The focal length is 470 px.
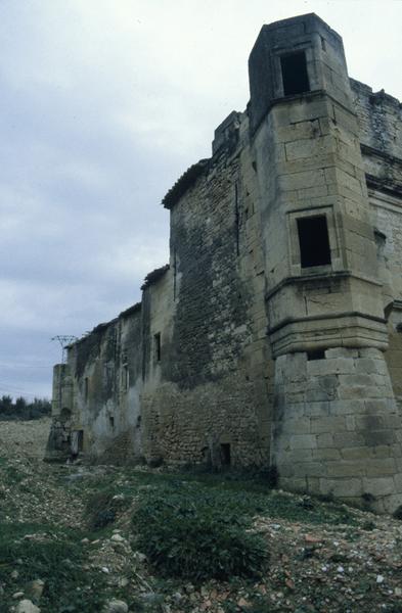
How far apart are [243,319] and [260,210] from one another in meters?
2.35

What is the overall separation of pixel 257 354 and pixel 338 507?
3740 millimetres

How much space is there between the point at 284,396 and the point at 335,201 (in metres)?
3.53

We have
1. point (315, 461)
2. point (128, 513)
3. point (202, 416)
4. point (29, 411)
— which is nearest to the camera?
point (128, 513)

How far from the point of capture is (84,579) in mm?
3857

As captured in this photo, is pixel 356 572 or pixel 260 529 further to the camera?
pixel 260 529

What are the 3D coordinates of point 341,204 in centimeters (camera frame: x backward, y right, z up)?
(-830, 247, 180)

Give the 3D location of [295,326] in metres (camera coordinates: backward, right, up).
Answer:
(-7.83, 1.57, -0.33)

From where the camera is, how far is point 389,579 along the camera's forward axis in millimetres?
3760

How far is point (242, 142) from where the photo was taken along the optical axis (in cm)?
1122

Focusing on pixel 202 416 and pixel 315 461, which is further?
pixel 202 416

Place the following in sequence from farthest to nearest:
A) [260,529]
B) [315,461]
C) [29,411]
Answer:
1. [29,411]
2. [315,461]
3. [260,529]

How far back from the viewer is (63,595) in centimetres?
361

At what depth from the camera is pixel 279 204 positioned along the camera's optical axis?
28.3 feet

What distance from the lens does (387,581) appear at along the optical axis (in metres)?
3.74

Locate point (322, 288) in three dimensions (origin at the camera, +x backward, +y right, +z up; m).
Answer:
(-7.92, 2.05, 0.30)

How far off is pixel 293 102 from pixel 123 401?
1161cm

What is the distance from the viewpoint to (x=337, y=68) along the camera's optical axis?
9.55 meters

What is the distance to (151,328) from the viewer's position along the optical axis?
15.2 meters

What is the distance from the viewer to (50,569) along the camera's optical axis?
3938mm

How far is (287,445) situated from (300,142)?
546cm

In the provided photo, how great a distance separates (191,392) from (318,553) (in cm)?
794

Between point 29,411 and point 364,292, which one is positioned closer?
point 364,292
